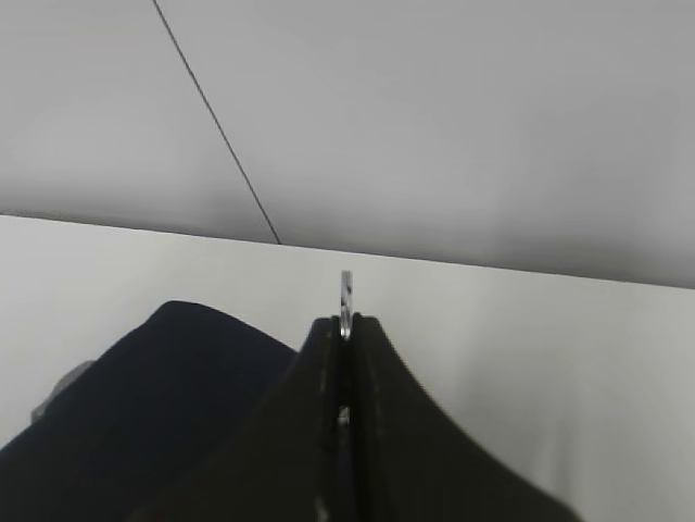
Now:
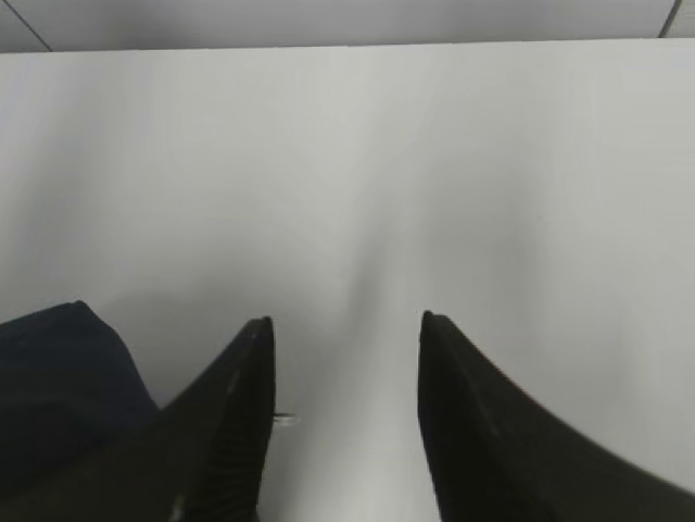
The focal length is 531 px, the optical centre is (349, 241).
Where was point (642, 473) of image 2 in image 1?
on the gripper
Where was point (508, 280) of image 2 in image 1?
[675, 494]
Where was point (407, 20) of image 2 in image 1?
[571, 247]
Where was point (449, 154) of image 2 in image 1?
[615, 370]
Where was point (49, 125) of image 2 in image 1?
[281, 301]
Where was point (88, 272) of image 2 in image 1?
hidden
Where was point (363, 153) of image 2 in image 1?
[536, 358]
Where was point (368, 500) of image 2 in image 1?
out of view
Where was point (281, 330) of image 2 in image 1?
hidden
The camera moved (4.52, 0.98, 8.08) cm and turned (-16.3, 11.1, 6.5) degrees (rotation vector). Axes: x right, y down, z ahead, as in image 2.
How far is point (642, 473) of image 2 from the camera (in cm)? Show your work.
In image 1: it moves with the camera, so can't triangulate
Depth ≈ 6.5 cm
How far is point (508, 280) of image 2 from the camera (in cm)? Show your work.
In image 1: (675, 494)
Lens distortion: small
Without the rotation = (675, 494) rotated by (16.3, -11.1, -6.5) degrees = (543, 287)
Parallax in x = 543 − 508 = 35 px
Pixels from centre = 543 − 349 = 194 px
Depth = (focal length × move right − pixels from centre × move ahead) ÷ parallax = (531 × 4.52 − 194 × 8.08) ÷ 35 = (2400.12 − 1567.52) ÷ 35 = 832.6 ÷ 35 = 23.8 cm
